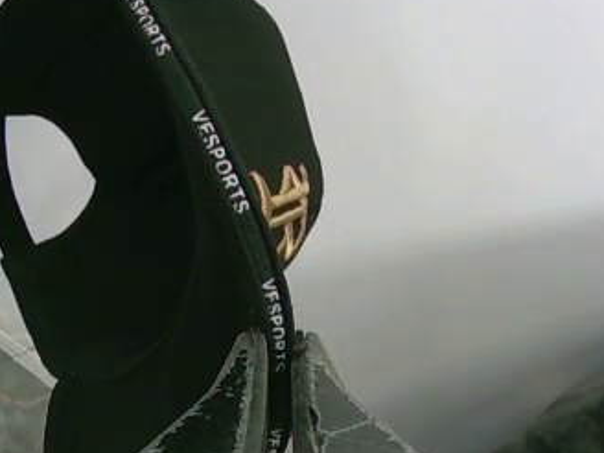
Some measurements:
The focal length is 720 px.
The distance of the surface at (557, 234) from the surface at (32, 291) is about 494 millimetres.
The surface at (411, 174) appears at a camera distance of 609 millimetres.
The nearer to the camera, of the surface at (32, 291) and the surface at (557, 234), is the surface at (32, 291).
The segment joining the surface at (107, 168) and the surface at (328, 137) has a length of 369 millimetres.
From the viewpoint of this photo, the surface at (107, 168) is 243 millimetres away.
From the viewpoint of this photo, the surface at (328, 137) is 598 millimetres away.
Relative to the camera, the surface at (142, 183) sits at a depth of 238 millimetres.
